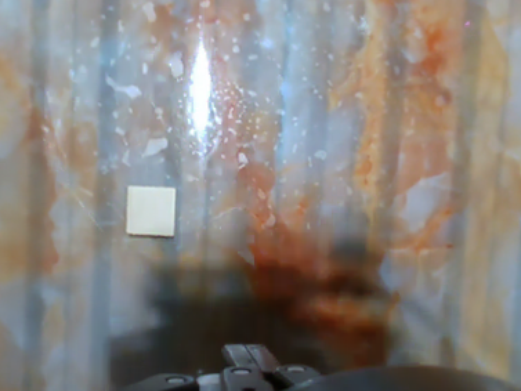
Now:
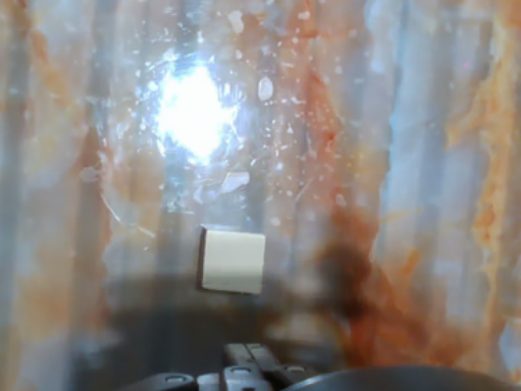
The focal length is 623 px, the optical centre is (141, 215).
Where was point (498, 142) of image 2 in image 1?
[372, 103]
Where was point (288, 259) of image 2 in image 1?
[201, 208]
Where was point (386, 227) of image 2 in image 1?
[281, 178]
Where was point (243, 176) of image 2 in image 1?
[162, 141]
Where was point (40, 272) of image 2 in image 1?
[0, 228]
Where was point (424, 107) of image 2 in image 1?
[309, 76]
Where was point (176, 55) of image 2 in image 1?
[101, 43]
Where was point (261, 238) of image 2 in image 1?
[172, 191]
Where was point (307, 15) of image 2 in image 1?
[208, 4]
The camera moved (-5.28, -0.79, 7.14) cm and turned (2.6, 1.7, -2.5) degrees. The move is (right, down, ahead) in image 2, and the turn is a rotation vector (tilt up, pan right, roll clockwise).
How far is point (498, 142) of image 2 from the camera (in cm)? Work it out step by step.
In image 1: (372, 103)
Lens distortion: small
Without the rotation = (372, 103) rotated by (-2.6, -1.7, 2.5) degrees = (354, 143)
Parallax in x = 354 - 498 = -144 px
Pixels from centre = 354 - 141 = 213 px
Depth = (focal length * move right - pixels from centre * move ahead) / parallax = (623 * (-5.28) - 213 * 7.14) / (-144) = (-3289.44 - 1520.82) / (-144) = -4810.26 / (-144) = 33.4 cm
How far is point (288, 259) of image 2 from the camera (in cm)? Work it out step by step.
In image 1: (201, 208)
Lens distortion: small
Without the rotation = (201, 208) rotated by (-2.6, -1.7, 2.5) degrees = (182, 238)
Parallax in x = 182 - 288 = -106 px
Pixels from centre = 182 - 141 = 41 px
Depth = (focal length * move right - pixels from centre * move ahead) / parallax = (623 * (-5.28) - 41 * 7.14) / (-106) = (-3289.44 - 292.74) / (-106) = -3582.18 / (-106) = 33.8 cm
